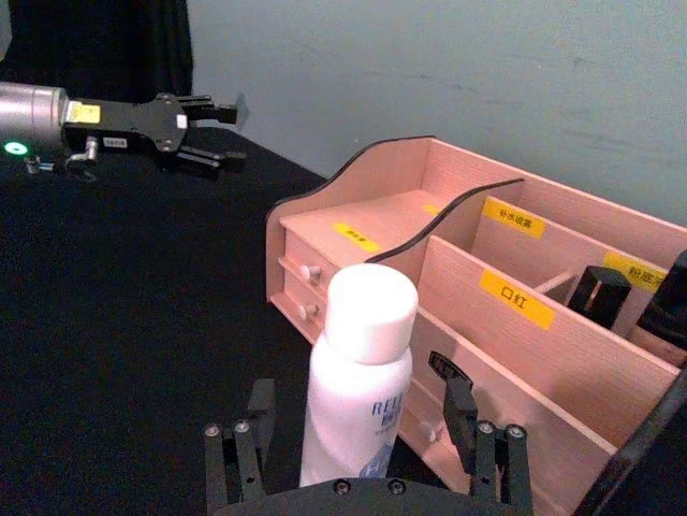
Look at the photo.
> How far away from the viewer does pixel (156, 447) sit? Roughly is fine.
roughly 0.25 meters
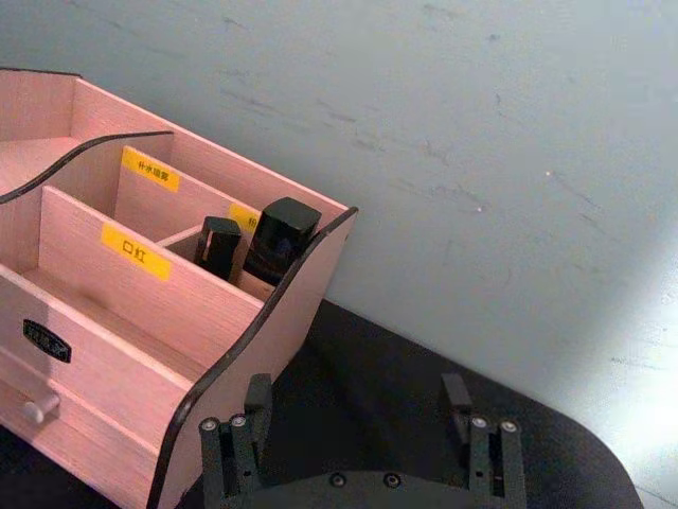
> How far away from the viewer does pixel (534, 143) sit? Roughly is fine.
roughly 0.35 meters
